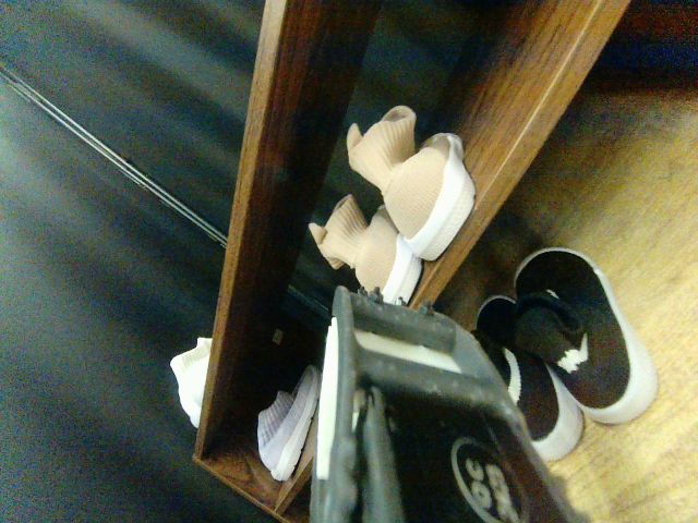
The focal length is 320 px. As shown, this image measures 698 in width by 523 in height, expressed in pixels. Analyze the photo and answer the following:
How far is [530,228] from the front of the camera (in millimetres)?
271

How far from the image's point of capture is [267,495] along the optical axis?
30.1 centimetres

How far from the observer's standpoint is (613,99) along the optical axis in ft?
0.770
